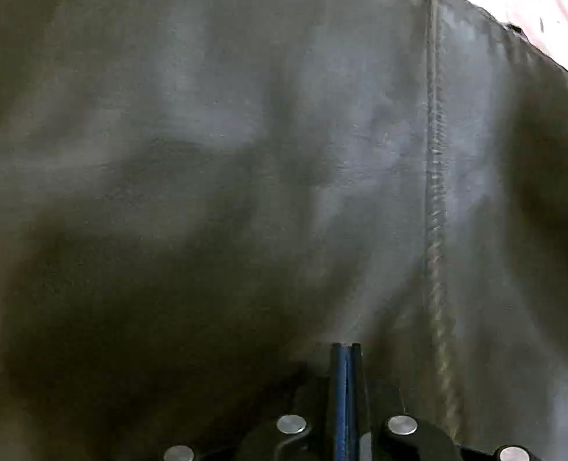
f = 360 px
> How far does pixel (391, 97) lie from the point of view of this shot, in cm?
16.8cm
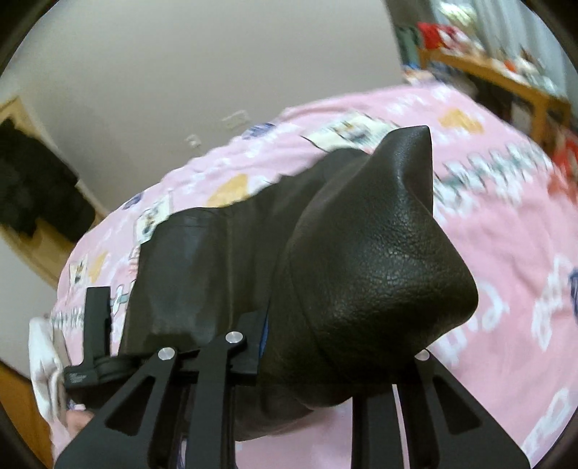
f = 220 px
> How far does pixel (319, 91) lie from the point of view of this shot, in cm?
121.1cm
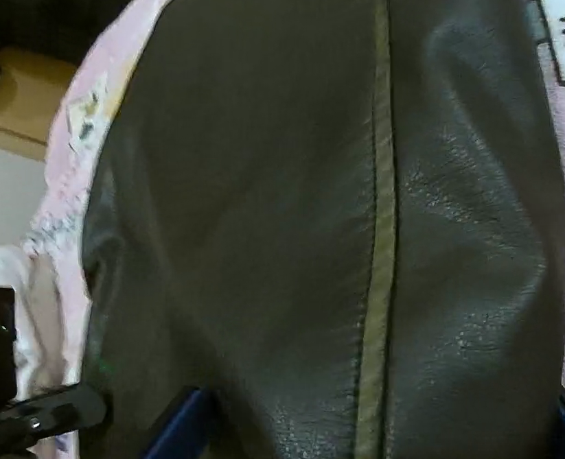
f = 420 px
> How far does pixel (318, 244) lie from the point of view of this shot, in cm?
11.2cm
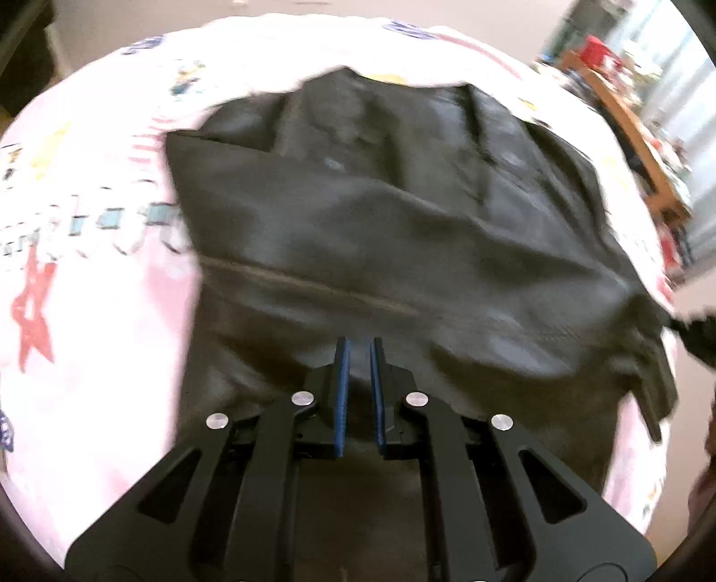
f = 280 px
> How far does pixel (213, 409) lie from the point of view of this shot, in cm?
15.5cm
